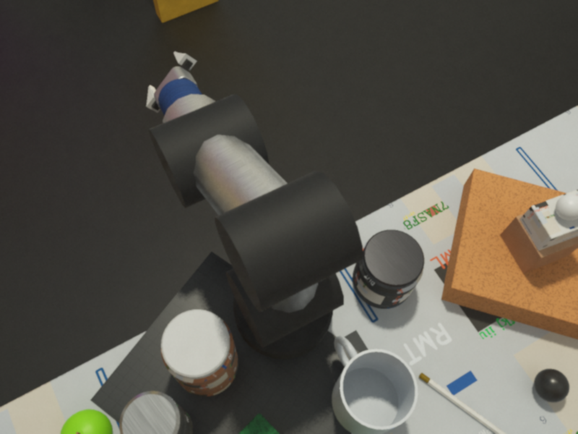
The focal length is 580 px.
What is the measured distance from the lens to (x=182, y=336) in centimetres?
66.3

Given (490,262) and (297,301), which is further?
(490,262)

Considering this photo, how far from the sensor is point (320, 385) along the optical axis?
770 millimetres

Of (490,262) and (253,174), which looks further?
(490,262)

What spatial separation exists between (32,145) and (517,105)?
168.0cm

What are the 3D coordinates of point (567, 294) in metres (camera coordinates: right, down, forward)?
(0.373, 0.103, 0.777)

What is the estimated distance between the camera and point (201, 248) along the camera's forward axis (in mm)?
1796

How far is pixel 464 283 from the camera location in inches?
30.69

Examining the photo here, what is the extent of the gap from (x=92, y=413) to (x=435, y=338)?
18.02 inches

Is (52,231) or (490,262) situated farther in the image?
(52,231)

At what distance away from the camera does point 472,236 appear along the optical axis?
81.0 centimetres

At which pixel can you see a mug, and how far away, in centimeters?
(372, 390), 76.6 centimeters

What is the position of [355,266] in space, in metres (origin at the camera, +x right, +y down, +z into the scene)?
(0.092, 0.068, 0.798)

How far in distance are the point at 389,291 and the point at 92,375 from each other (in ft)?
1.340

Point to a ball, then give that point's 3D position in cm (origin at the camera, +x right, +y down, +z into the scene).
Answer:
[551, 385], at (33.5, 21.4, 73.9)

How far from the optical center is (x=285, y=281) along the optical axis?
53.5 cm

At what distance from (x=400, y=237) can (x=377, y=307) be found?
111 millimetres

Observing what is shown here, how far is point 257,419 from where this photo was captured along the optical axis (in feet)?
2.343

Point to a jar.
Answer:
(200, 352)

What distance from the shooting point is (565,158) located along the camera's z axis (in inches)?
36.70
